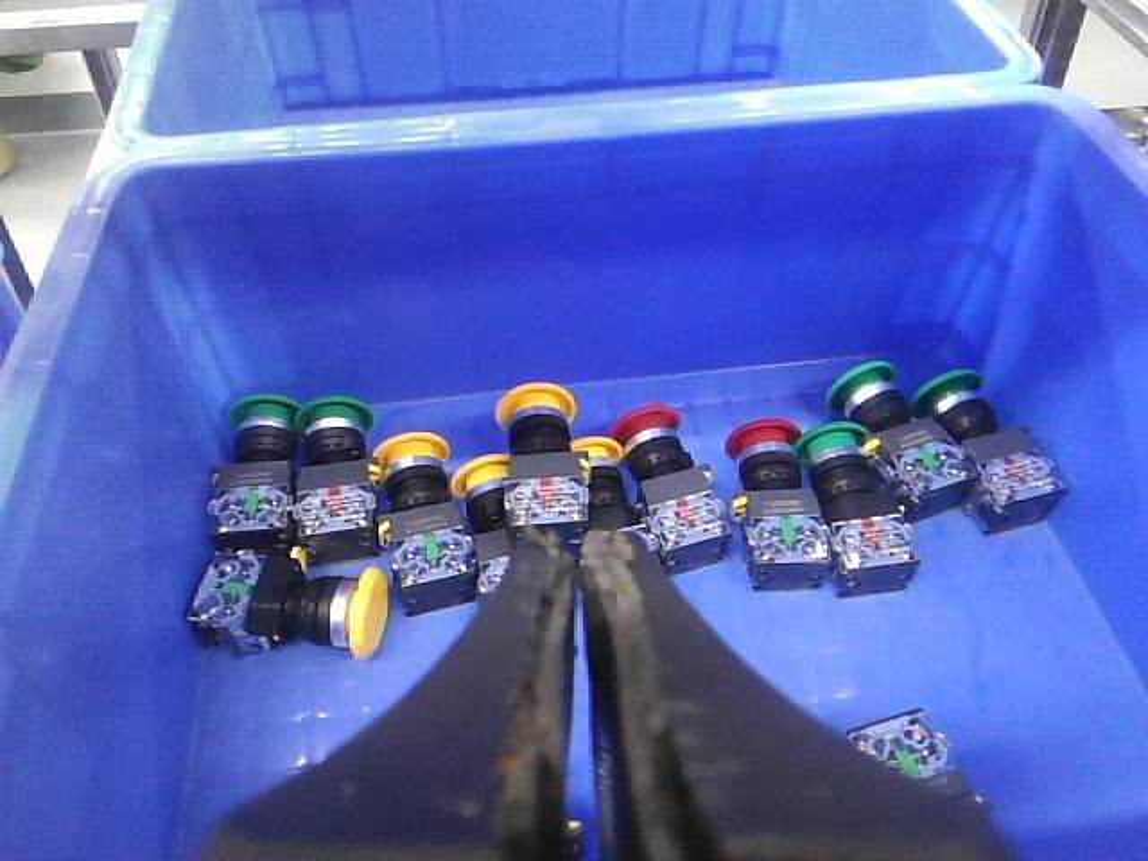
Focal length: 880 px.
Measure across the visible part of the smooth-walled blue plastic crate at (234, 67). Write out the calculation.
Actual size ≈ 41.5 cm
Edge pixels: (126, 74), (1037, 74)
Size in pixels = 1037 - 126 = 911 px
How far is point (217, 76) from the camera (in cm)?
50.4
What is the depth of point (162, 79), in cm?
41.8
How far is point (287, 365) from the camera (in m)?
0.435
